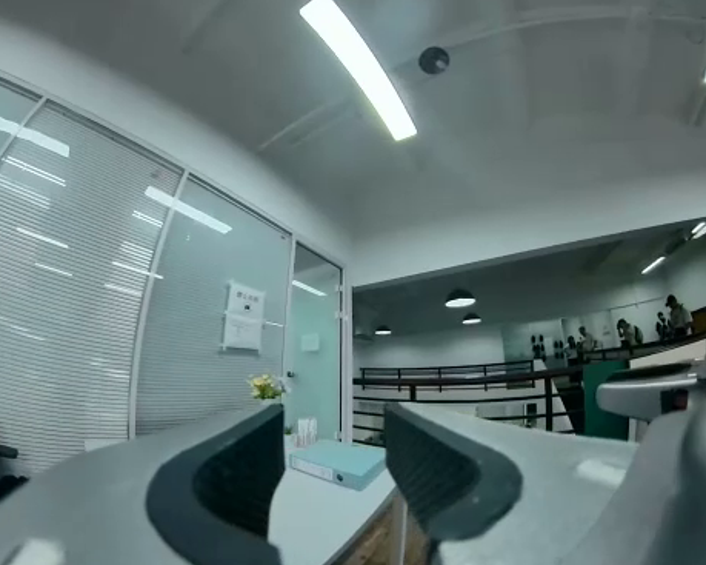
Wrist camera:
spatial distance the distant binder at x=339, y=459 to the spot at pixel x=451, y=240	2.3 m
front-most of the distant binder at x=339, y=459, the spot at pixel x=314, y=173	The distant binder at x=339, y=459
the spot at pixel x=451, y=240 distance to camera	2.4 m
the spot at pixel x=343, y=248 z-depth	2.9 m
